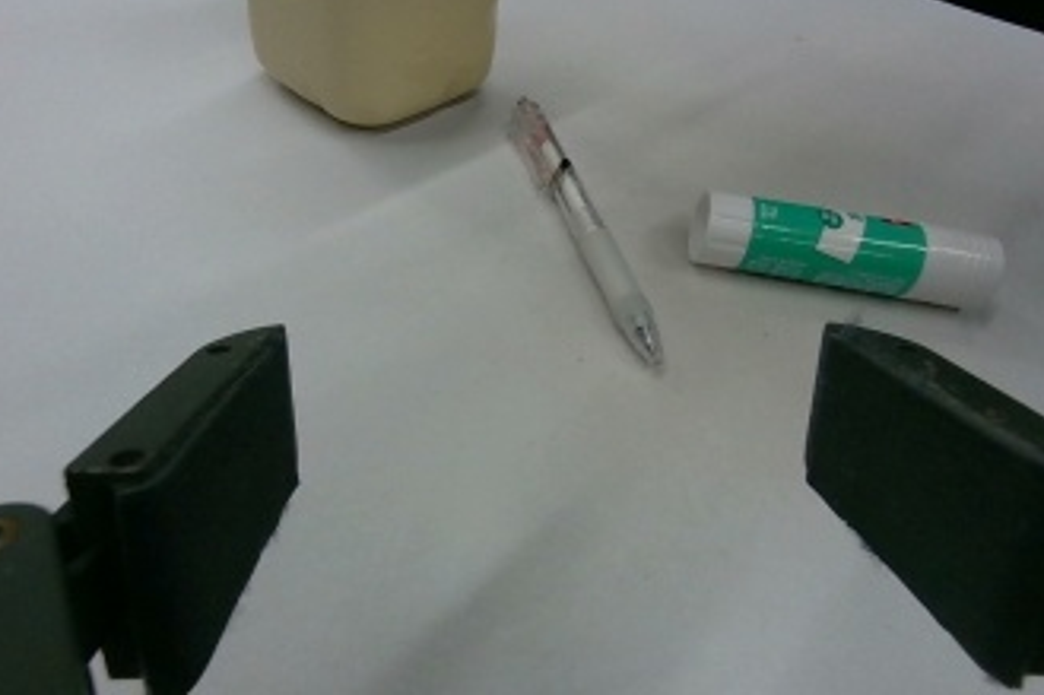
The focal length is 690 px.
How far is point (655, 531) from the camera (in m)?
0.164
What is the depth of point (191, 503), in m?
0.067
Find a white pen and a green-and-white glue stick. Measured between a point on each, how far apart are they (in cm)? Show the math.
White pen: pixel (534, 138), depth ~ 27.3 cm
Green-and-white glue stick: pixel (842, 249), depth ~ 21.8 cm
Offset across the image ~ 10.7 cm
Depth offset = 27.3 - 21.8 = 5.5 cm
Total distance = sqrt(offset across the image**2 + depth offset**2) = sqrt(10.7**2 + 5.5**2) = 12.0 cm
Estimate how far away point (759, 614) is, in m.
0.152
